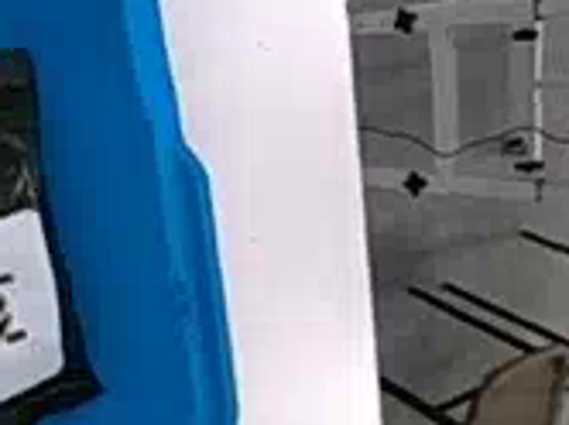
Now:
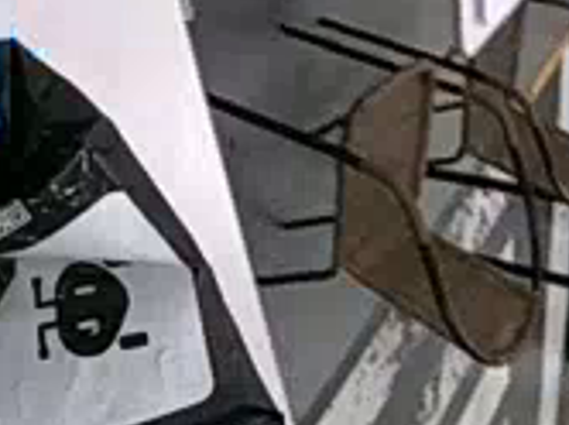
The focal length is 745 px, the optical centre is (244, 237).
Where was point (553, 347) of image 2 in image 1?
out of view
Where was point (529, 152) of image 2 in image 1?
out of view
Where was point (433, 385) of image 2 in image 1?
out of view
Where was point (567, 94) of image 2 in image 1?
out of view
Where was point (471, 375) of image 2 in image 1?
out of view
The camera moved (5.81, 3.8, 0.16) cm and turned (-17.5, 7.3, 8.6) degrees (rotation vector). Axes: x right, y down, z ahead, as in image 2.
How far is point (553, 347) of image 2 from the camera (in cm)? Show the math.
Same point in image 1: out of view, so can't triangulate
Depth ≈ 599.1 cm
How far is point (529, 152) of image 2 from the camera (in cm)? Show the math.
Same point in image 1: out of view, so can't triangulate
Depth ≈ 184.1 cm
